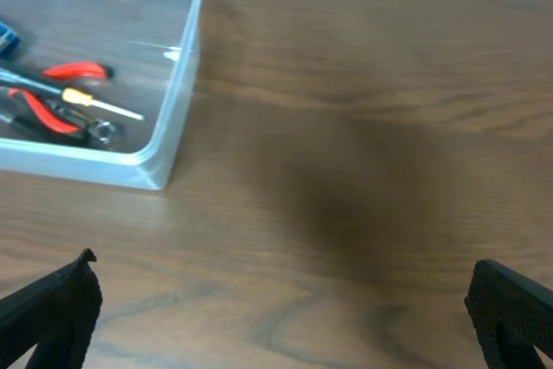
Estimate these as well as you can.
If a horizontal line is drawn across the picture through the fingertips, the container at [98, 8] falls above it.
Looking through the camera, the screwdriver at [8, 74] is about 35.7cm away.
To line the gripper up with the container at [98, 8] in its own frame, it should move 18.3cm to the left and 4.1cm up.
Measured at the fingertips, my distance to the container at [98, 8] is 38.3cm.
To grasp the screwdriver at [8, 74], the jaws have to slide left.
